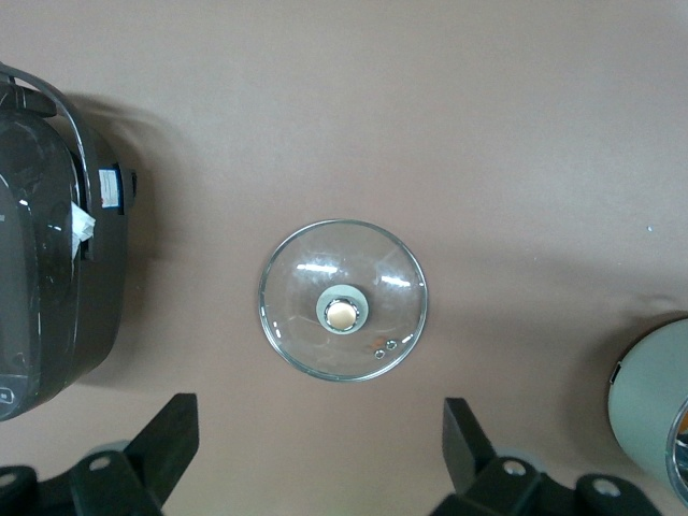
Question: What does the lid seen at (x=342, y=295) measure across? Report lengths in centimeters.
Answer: 23.9 centimeters

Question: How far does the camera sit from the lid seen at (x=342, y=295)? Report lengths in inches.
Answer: 22.0 inches

